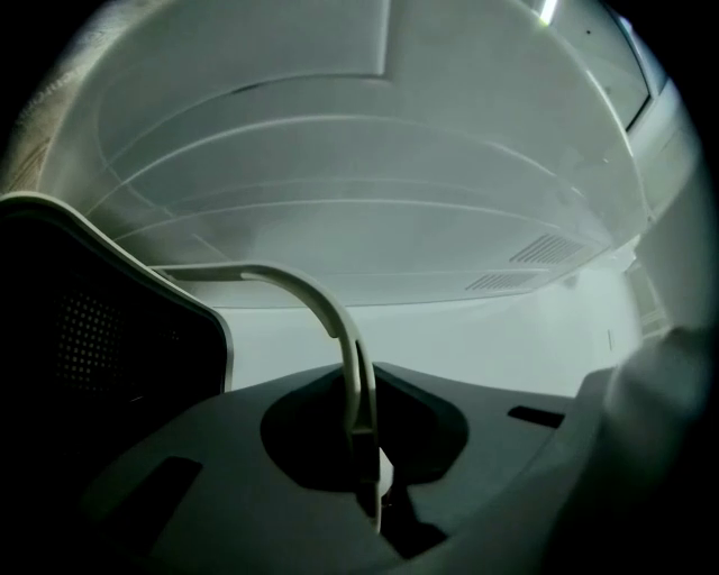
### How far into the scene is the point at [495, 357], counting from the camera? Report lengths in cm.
About 22.9 centimetres.

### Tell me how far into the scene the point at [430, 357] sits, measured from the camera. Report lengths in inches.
Roughly 8.9 inches from the viewpoint.

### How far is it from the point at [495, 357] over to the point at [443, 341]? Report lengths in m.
I'd say 0.111 metres.

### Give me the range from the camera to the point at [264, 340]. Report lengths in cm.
I'd estimate 21.8 centimetres.

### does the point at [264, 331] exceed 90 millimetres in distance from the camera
Yep

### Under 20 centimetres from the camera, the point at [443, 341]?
Nope

